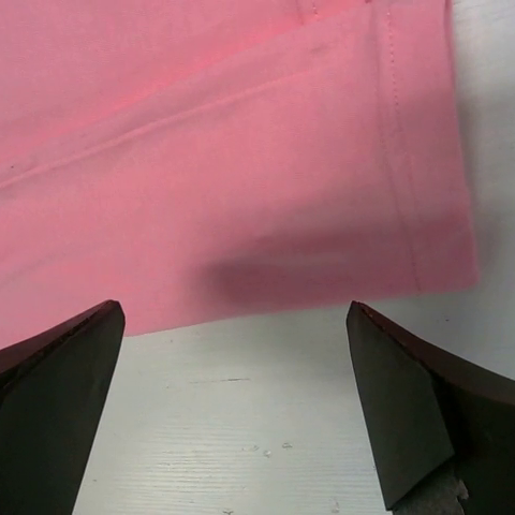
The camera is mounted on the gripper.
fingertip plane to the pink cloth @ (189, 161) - 2.8 inches
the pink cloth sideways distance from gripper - 0.9 inches to the left
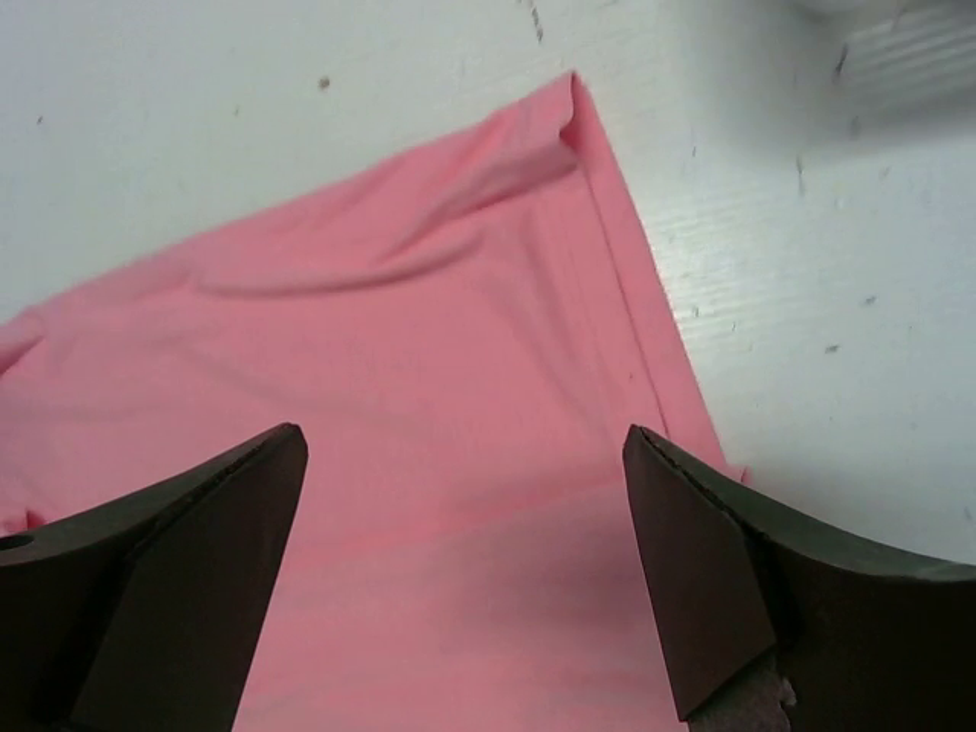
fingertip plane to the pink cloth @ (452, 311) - 4.6 inches
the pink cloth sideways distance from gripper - 0.4 inches to the left
